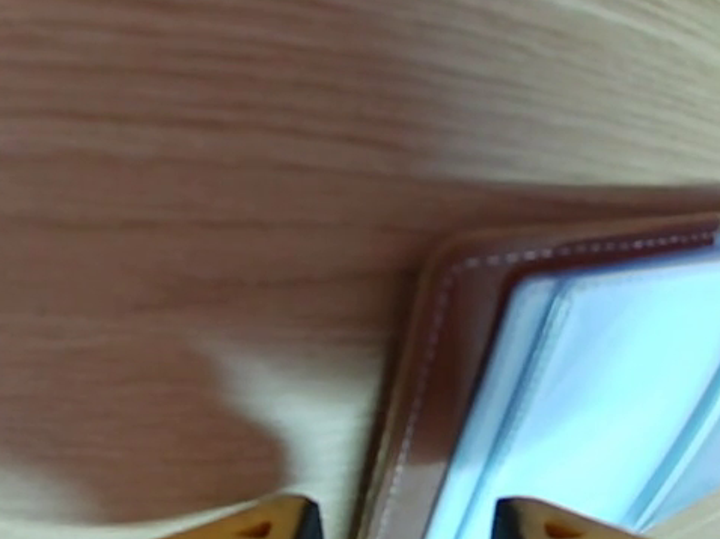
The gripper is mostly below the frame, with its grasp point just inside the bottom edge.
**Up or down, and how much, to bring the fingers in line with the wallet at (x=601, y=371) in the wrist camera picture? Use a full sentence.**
Relative to where the jaws point in the wrist view, the wallet at (x=601, y=371) is 1.6 cm up.

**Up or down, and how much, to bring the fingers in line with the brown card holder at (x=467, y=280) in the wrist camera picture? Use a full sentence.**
Relative to where the jaws point in the wrist view, the brown card holder at (x=467, y=280) is 3.9 cm up.

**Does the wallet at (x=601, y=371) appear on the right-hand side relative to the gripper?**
Yes

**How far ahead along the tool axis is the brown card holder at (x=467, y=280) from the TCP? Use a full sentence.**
Only counting the approach direction, the brown card holder at (x=467, y=280) is forward of the fingertip plane by 0.9 cm.

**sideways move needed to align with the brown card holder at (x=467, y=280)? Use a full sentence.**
The lateral move that lines the hand up with the brown card holder at (x=467, y=280) is 0.7 cm to the right.

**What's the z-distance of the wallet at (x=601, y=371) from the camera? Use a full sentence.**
The distance between the lens and the wallet at (x=601, y=371) is 9.8 cm.

